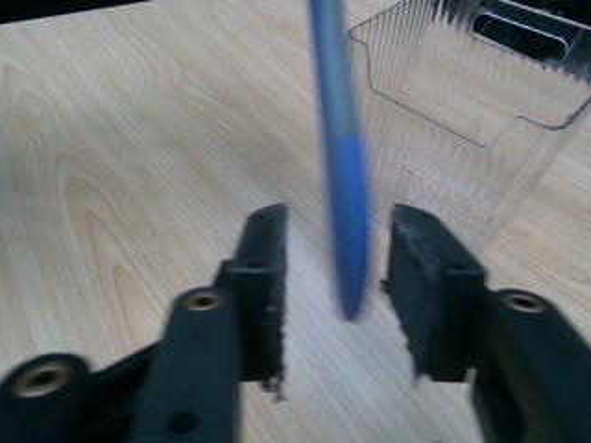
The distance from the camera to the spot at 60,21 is 0.429 metres.
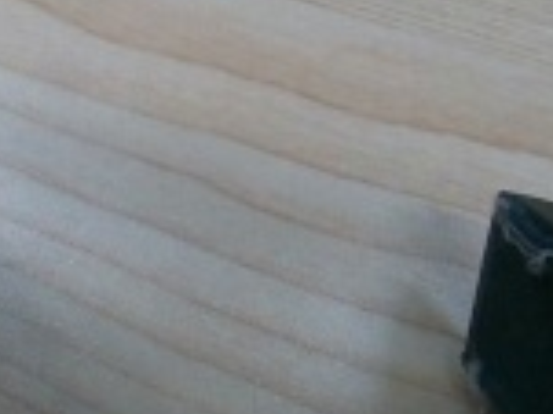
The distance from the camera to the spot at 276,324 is 0.109 metres.
